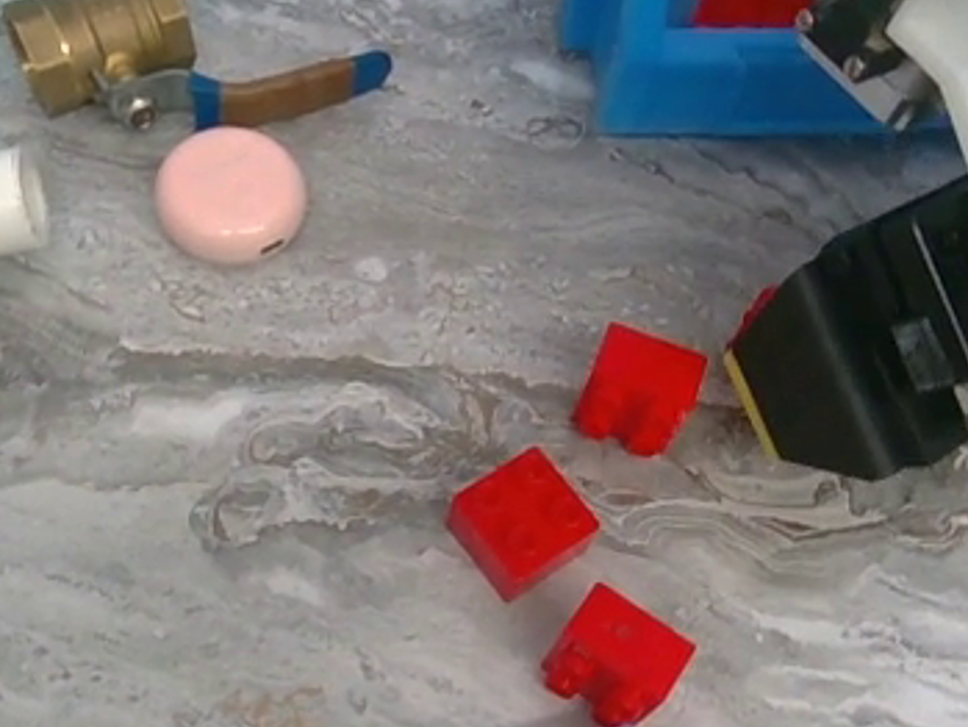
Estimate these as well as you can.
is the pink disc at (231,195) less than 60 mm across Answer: yes
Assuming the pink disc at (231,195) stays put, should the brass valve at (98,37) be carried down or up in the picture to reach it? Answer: down
